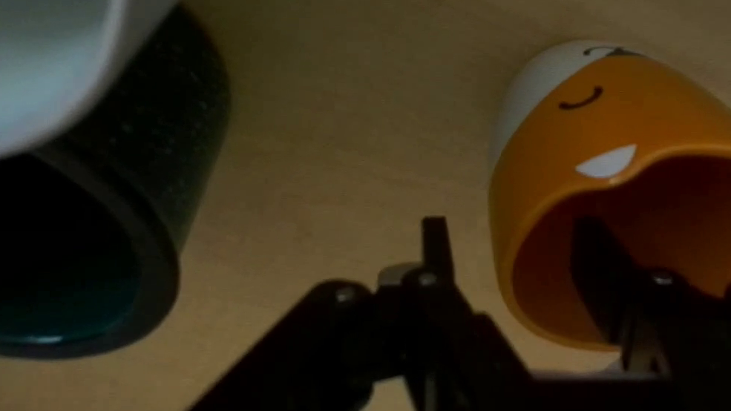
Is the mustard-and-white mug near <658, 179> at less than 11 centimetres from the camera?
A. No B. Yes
A
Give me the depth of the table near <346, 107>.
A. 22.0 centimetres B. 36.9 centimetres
A
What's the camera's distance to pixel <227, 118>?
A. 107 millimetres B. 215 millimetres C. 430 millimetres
B
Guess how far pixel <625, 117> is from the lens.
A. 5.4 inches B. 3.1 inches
A
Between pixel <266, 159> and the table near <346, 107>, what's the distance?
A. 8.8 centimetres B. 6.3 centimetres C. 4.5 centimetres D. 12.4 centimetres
C
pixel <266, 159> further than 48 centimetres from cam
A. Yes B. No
B
